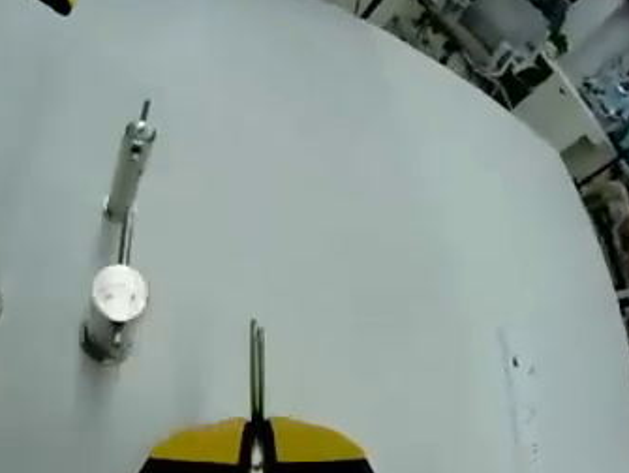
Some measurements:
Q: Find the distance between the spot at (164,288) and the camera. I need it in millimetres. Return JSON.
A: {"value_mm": 191}
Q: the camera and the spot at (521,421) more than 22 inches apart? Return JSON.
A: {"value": false}
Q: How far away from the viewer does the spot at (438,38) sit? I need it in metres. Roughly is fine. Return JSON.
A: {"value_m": 2.52}
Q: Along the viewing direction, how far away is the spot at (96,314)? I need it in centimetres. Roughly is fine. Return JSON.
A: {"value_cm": 12}
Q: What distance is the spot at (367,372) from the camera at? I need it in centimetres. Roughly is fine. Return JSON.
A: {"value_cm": 24}
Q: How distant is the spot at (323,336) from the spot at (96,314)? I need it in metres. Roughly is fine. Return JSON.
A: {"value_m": 0.14}
